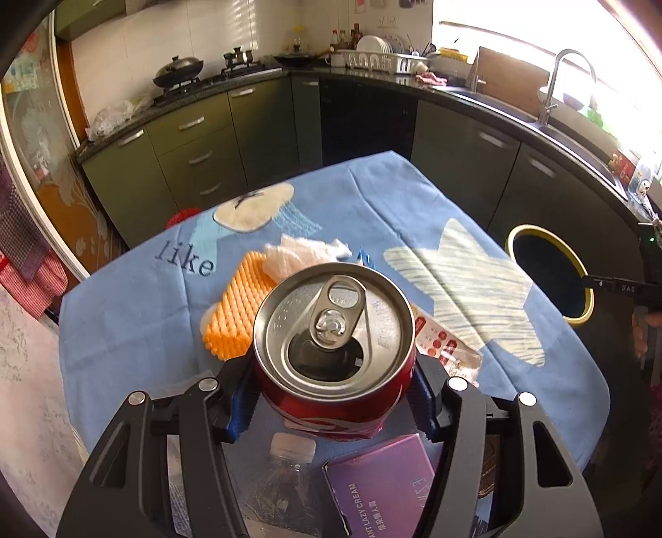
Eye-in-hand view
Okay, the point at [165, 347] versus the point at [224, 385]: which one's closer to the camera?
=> The point at [224, 385]
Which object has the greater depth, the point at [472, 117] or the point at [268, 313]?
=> The point at [472, 117]
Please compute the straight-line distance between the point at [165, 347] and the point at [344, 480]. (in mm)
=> 218 mm
